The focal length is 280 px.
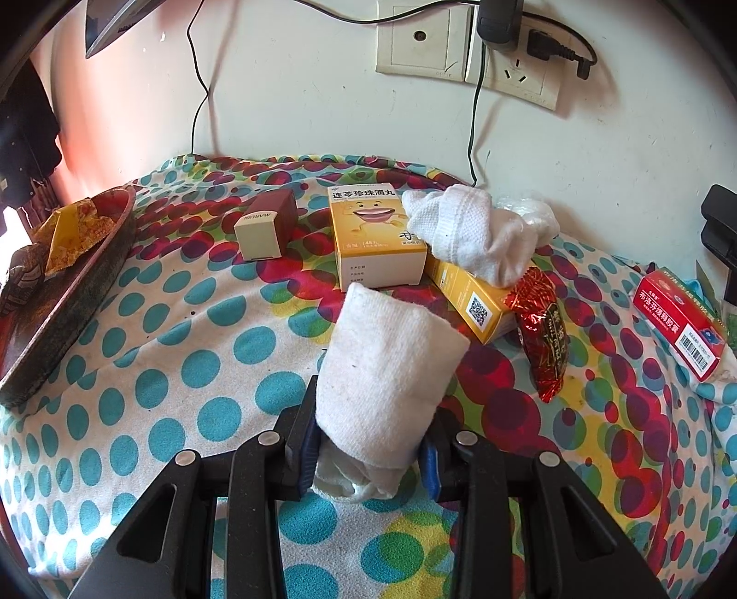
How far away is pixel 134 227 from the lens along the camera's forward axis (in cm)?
22.4

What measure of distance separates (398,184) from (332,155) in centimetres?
9.4

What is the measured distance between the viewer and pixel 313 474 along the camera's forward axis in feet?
0.248

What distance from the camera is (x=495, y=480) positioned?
2.28 inches

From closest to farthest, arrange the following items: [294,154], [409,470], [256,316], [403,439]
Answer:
[403,439], [409,470], [256,316], [294,154]

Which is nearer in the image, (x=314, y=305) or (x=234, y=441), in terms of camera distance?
(x=234, y=441)

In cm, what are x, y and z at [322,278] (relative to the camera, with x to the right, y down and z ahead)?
(-3.0, -2.2, 18.0)

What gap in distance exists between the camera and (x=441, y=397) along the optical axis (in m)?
0.082

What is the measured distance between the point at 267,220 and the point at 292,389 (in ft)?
0.344

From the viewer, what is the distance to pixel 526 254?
0.400 feet

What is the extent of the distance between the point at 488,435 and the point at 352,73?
32.5 centimetres

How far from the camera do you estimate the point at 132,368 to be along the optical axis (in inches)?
5.00

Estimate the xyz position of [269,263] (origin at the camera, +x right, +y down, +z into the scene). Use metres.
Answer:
(-0.068, -0.033, 0.185)

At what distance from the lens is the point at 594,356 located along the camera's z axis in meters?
0.144

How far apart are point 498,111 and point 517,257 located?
0.583 ft

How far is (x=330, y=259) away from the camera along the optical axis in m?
0.195

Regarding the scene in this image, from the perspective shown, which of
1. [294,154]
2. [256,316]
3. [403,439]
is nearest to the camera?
[403,439]

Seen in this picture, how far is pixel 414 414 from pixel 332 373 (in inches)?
1.15

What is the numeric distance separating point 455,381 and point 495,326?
0.116 ft

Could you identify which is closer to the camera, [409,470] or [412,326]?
[412,326]

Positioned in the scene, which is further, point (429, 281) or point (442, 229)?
point (429, 281)

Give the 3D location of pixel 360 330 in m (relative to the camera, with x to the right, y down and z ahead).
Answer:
(-0.002, 0.005, 0.087)

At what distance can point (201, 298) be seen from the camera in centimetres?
16.7
